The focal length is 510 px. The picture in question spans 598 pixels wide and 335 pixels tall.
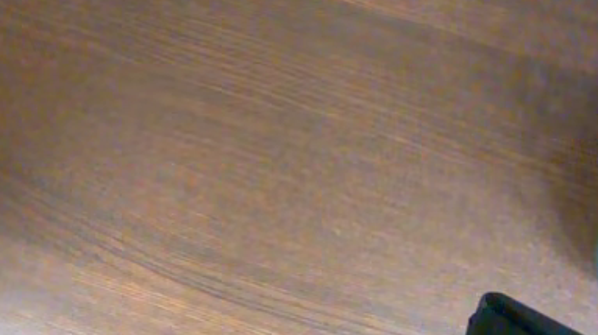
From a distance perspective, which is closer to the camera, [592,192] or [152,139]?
[152,139]

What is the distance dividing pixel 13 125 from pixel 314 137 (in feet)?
0.840

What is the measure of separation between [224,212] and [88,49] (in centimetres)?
18.2

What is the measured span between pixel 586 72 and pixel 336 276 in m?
0.266

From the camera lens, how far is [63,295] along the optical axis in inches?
15.69

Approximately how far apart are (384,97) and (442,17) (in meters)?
0.084

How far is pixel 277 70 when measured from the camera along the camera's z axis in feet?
1.396

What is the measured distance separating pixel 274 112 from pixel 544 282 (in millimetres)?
255

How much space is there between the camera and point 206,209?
1.359 feet

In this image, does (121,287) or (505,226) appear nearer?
(121,287)

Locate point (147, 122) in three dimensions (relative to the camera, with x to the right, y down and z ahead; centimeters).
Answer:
(-12.8, -3.8, 41.3)

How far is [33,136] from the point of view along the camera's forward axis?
1.319 ft

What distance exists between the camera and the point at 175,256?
1.344ft

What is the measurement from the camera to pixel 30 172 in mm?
400

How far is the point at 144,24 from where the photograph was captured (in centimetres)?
41.6

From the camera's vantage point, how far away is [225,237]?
415mm

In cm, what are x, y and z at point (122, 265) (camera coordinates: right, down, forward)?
(-14.6, 8.1, 40.5)

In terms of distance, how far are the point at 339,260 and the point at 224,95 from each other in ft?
0.543

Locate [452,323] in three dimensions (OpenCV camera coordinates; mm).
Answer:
(119, 124, 430)

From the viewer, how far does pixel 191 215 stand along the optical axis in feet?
1.354

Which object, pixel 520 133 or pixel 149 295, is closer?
pixel 149 295
